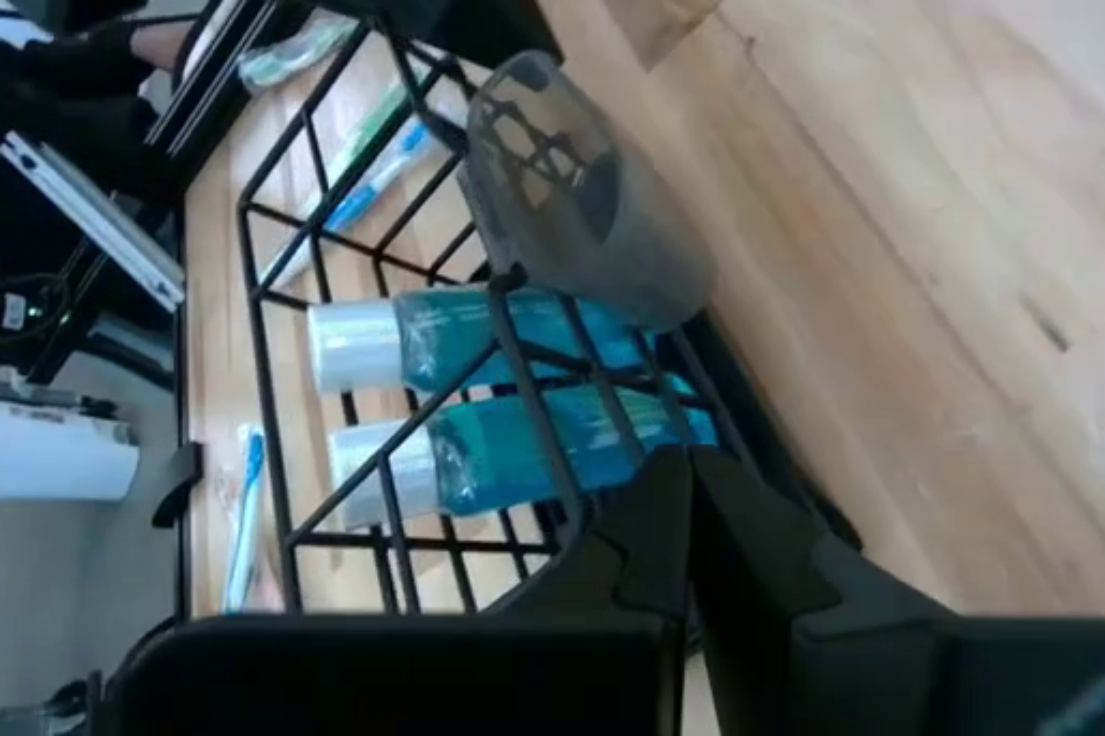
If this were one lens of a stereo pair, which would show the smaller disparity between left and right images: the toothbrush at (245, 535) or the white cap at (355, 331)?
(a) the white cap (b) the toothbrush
(b) the toothbrush

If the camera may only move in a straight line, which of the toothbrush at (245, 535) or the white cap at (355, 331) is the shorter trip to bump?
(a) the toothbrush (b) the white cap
(b) the white cap

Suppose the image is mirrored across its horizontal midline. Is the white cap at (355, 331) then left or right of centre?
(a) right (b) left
(b) left

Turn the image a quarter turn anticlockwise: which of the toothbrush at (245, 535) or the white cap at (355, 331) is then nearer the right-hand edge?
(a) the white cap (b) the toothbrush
(b) the toothbrush

